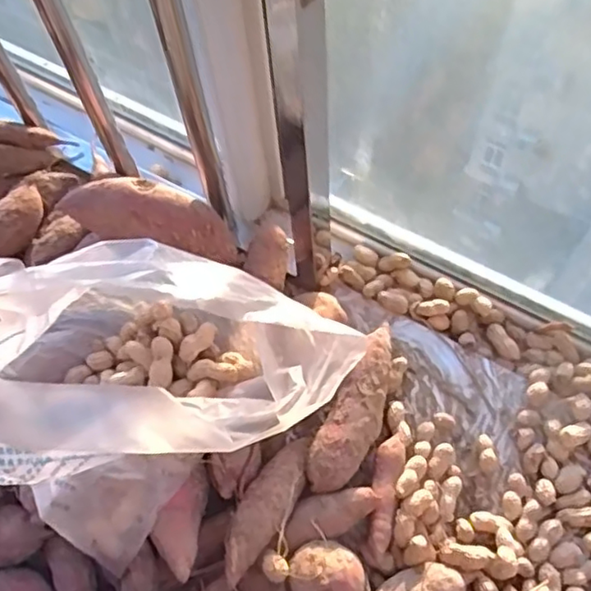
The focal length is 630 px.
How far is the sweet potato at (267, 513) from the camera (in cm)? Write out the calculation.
Opposite edges: (309, 438), (229, 586)
Real span ≈ 13.4 cm
Span in the image = √((309 - 229)² + (586 - 438)²) = 168 px
Depth = focal length · real span / span in the image = 630 · 13.4 / 168 = 50.2 cm
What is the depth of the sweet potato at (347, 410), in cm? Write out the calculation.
Opposite edges: (389, 333), (311, 490)
Real span ≈ 15.2 cm
Span in the image = √((389 - 311)² + (490 - 333)²) = 175 px
Depth = focal length · real span / span in the image = 630 · 15.2 / 175 = 54.7 cm
